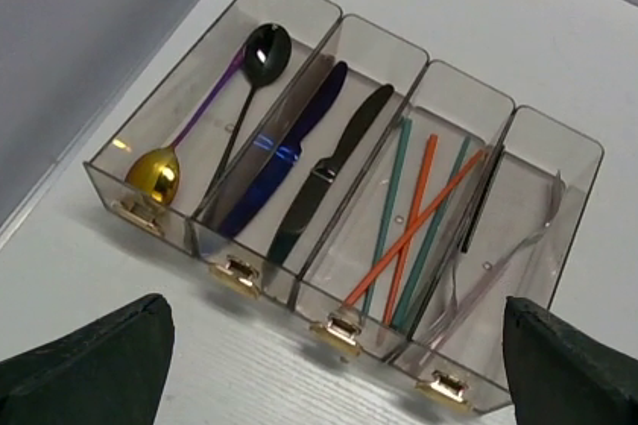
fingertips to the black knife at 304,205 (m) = 0.325
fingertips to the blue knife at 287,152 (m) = 0.350
